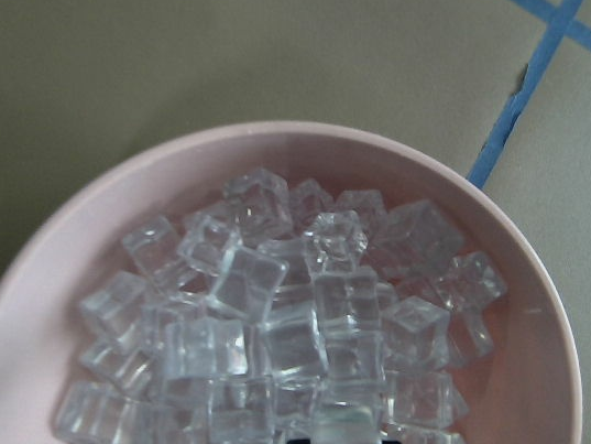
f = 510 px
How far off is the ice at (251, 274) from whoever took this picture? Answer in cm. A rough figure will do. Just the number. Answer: 19
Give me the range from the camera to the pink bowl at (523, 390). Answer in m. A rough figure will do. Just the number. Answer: 0.20
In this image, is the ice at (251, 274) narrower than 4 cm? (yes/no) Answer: yes
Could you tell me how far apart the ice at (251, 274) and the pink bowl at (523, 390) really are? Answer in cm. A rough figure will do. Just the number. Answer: 11
